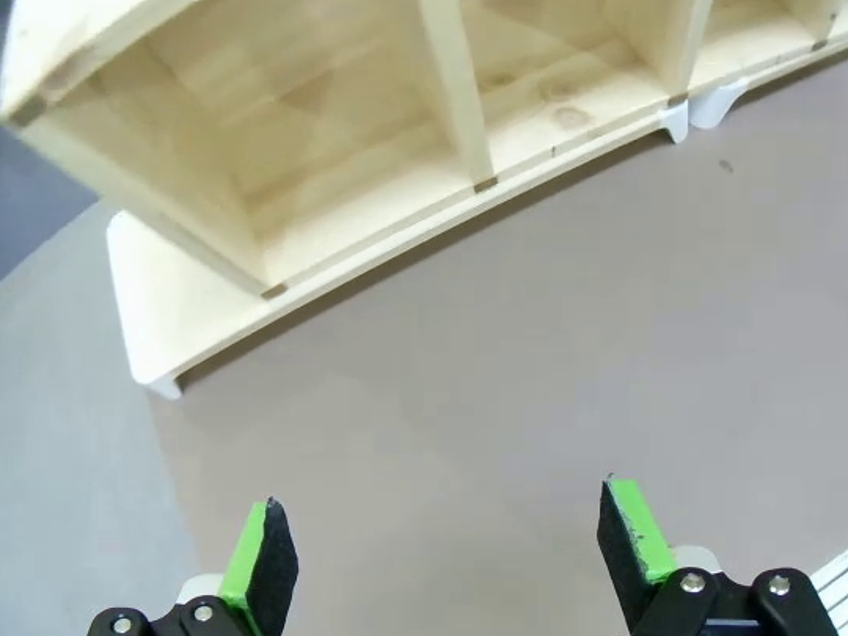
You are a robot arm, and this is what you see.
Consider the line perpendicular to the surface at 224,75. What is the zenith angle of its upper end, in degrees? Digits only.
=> 87
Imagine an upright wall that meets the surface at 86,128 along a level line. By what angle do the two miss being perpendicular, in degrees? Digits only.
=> 88
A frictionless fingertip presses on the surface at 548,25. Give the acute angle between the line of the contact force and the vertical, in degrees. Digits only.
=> 2
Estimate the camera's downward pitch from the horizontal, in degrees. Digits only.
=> 70
